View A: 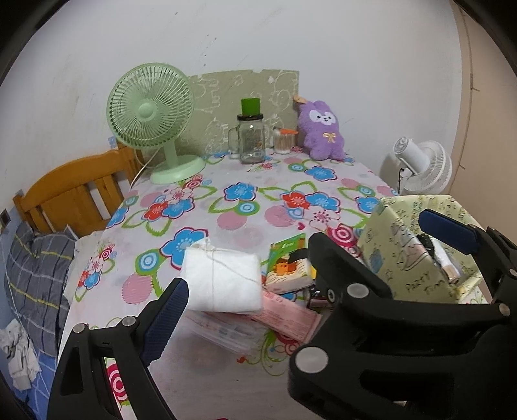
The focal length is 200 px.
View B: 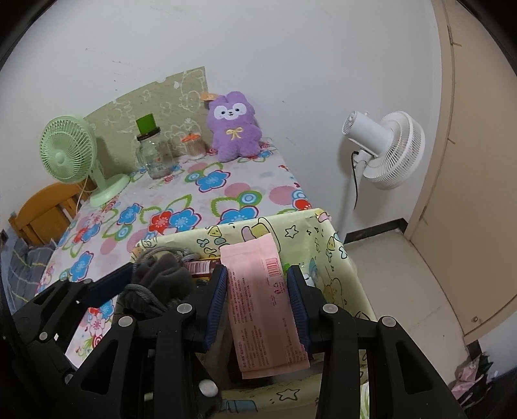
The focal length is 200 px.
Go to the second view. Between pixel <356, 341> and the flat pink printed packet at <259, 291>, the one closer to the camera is pixel <356, 341>.
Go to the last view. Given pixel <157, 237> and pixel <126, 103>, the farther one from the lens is pixel <126, 103>.
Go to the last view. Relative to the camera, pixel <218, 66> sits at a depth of 45.8 cm.
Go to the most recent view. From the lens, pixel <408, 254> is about 97.8 cm away.
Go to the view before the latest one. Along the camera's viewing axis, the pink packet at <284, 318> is 20.0 cm out.
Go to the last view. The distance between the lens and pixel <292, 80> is 51.5 cm.
